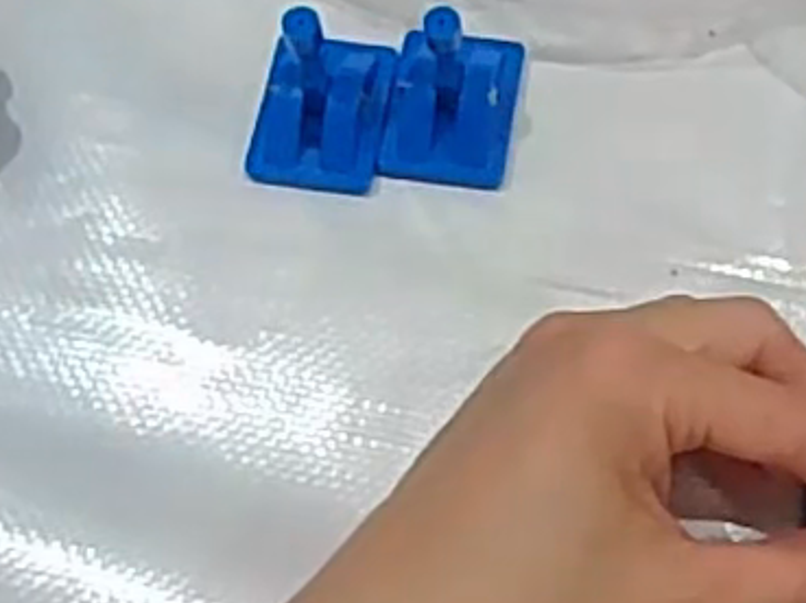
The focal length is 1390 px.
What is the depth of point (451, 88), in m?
0.349
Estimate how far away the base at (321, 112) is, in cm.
36.3
